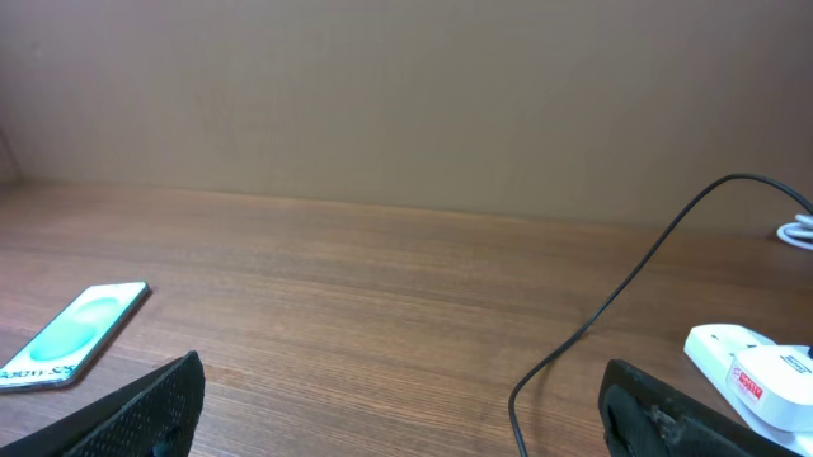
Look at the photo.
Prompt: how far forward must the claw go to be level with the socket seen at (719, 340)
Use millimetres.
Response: 187

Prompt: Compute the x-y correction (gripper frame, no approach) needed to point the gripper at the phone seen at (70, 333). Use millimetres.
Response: 316 left; 180 down

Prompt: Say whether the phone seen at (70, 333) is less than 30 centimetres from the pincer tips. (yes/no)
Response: no

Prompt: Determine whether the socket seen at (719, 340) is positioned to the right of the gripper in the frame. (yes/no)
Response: yes

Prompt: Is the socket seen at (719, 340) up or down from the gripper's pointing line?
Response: down

